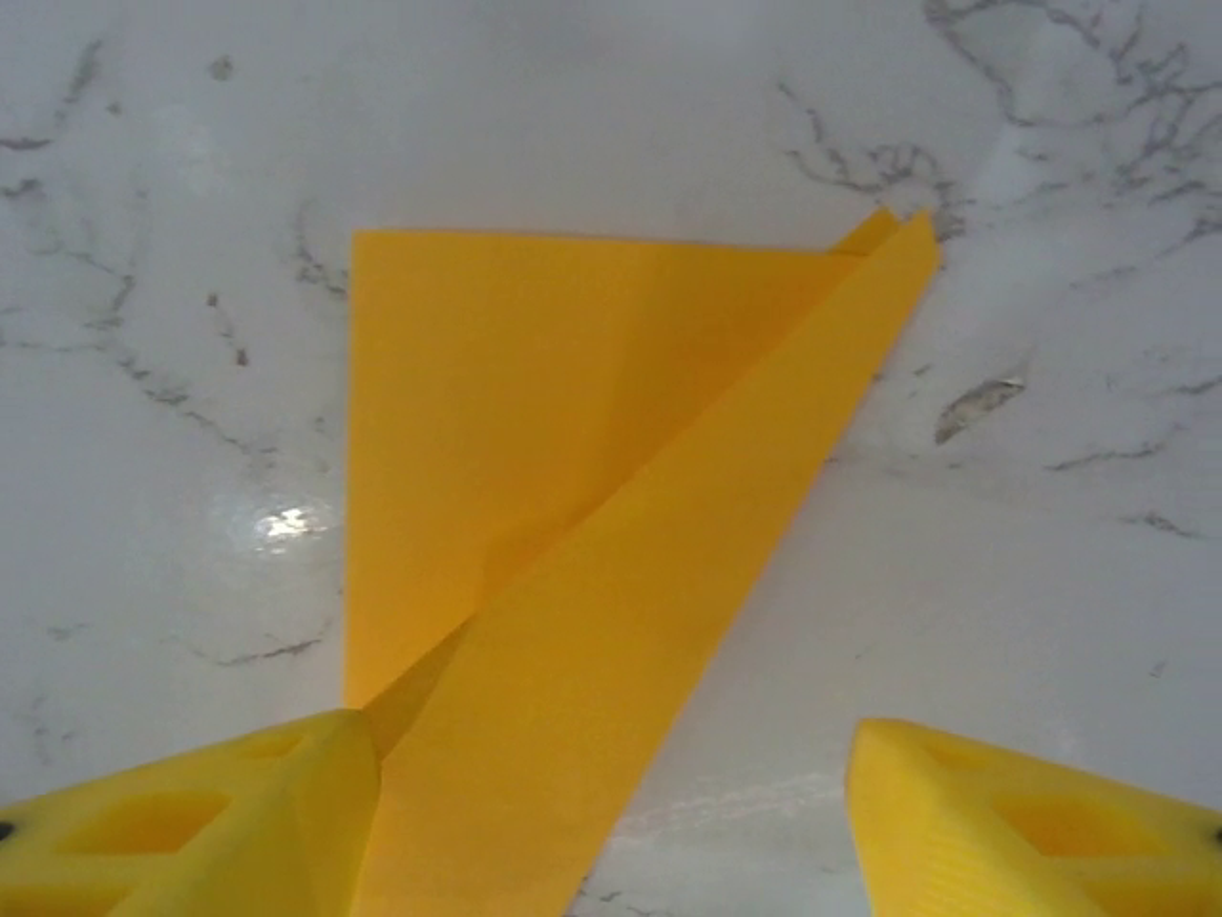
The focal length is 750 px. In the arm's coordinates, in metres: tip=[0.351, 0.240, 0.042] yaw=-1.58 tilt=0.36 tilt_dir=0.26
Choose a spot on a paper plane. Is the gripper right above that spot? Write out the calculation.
Paper plane: pixel (611, 518)
Spot straight below the gripper: (632, 682)
Error right in the image ≈ -0.003 m
Error up in the image ≈ 0.026 m
Image right, in the arm's axes = (cos(yaw), sin(yaw)) = (cos(-1.58), sin(-1.58)) = (-0.009, -1.000)
Image up, in the arm's axes = (-sin(yaw), cos(yaw)) = (1.000, -0.009)
Move = error right × image right + error up × image up = -0.003 × (-0.009, -1.000) + 0.026 × (1.000, -0.009) = (0.026, 0.003) m
Goal = tip + move = (0.351, 0.240) + (0.026, 0.003) = (0.377, 0.243) m
Distance to move = √(0.026² + 0.003²) = 0.026 m
Lined up (within 0.02 m)? 0.026 ≥ 0.02, so no
